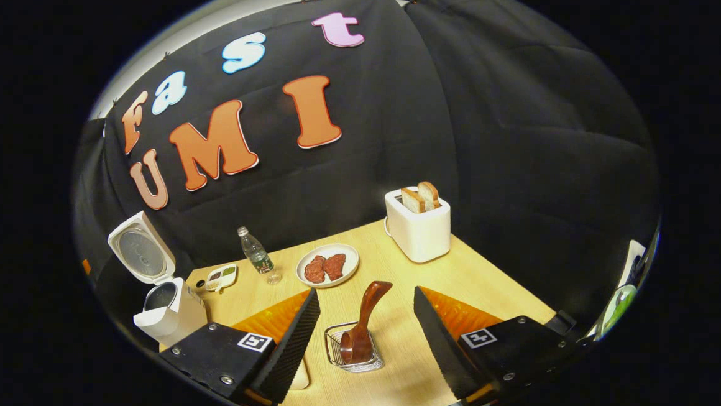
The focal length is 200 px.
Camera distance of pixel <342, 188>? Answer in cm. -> 74.9
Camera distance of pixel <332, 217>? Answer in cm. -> 78.5
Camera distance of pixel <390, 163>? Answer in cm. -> 75.1
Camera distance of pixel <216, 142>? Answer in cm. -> 55.9
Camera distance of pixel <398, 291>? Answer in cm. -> 41.3
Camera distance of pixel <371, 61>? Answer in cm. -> 57.8
